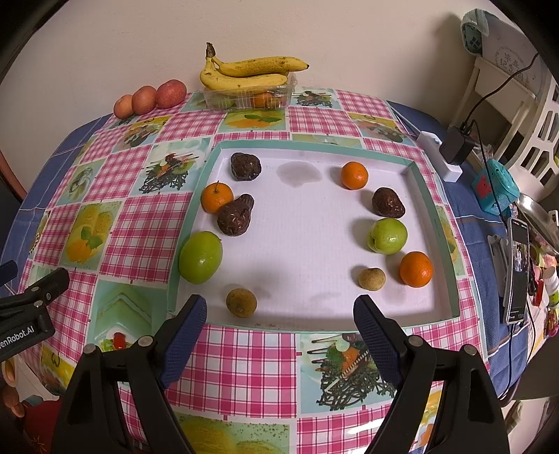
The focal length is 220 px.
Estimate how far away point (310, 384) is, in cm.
15.6
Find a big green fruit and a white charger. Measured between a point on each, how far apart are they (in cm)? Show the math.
Big green fruit: pixel (200, 257), depth ~ 17.8 cm
White charger: pixel (449, 170), depth ~ 27.4 cm
Offset in the image plane ~ 39.2 cm
Depth offset = 27.4 - 17.8 = 9.6 cm
Straight-line distance = sqrt(offset in the image plane**2 + depth offset**2) = sqrt(39.2**2 + 9.6**2) = 40.4 cm
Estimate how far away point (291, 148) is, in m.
0.274
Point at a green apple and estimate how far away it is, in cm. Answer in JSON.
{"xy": [387, 235], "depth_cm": 19.3}
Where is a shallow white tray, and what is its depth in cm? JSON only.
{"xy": [314, 233], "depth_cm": 22.9}
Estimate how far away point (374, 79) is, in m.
0.394
